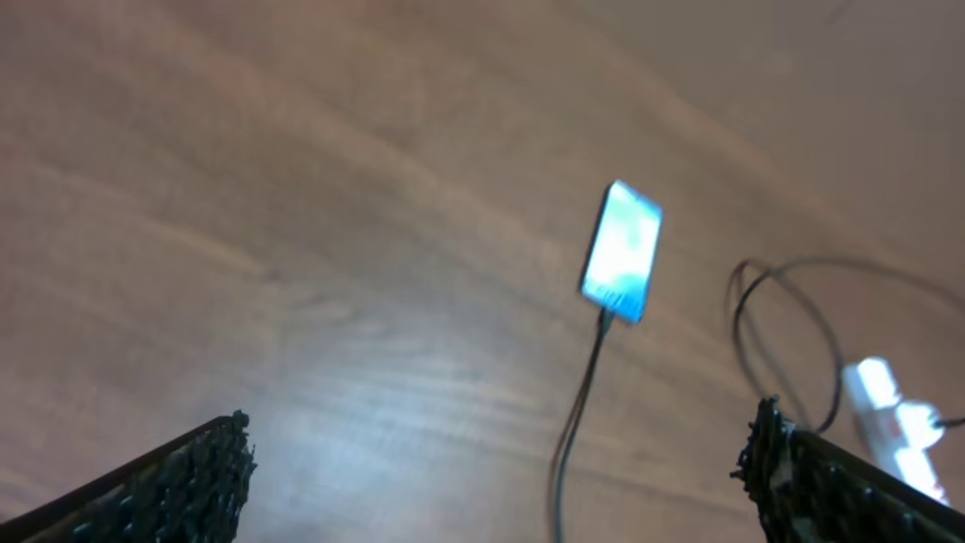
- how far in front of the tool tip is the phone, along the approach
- 39.3 cm
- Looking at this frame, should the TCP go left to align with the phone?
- No
